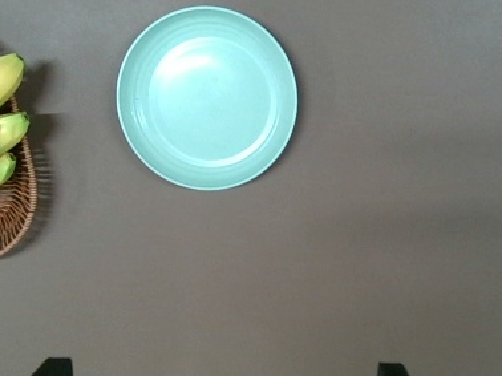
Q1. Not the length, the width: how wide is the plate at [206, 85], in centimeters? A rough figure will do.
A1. About 20 cm.

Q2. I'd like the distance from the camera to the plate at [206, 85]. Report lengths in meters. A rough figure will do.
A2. About 0.57 m.

